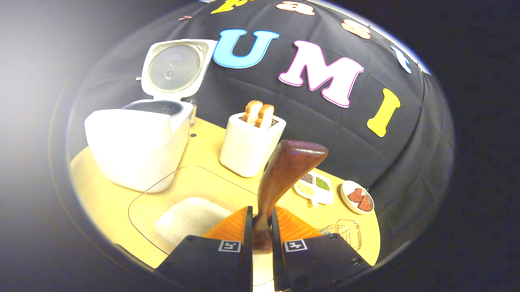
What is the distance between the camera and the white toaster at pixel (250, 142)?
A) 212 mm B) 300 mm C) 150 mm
B) 300 mm
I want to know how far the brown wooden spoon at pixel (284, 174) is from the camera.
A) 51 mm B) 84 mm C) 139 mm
B) 84 mm
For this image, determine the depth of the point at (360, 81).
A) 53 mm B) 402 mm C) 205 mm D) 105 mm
B) 402 mm
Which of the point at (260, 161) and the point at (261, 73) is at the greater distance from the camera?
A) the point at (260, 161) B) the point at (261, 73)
B) the point at (261, 73)
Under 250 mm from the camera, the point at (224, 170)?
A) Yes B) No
B) No
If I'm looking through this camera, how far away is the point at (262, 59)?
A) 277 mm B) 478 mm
B) 478 mm
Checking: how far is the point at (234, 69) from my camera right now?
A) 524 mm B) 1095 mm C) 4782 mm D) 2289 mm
A) 524 mm
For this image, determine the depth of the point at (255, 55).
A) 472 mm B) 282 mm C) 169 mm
A) 472 mm
